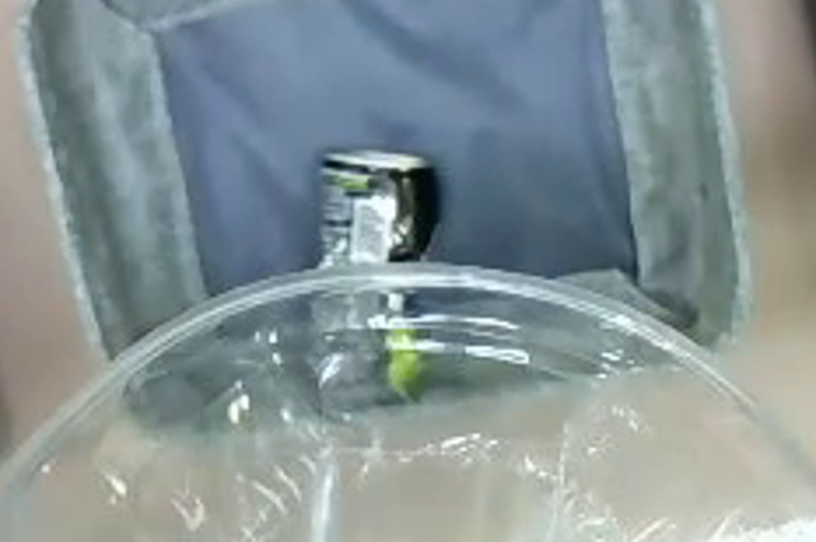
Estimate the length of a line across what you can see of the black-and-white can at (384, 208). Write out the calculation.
True size ≈ 5.2 cm
Edges: (323, 208), (436, 208)
Size in pixels = 436 - 323 = 113 px
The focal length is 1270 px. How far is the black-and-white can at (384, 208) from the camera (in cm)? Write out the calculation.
Distance from the camera = focal length × true size / size in pixels = 1270 × 5.2 / 113 = 58.4 cm
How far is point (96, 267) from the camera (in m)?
0.55
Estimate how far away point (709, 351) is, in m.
0.54
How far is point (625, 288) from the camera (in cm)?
58.8
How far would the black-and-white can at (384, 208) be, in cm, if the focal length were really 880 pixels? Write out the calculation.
Distance from the camera = focal length × true size / size in pixels = 880 × 5.2 / 113 = 40.5 cm
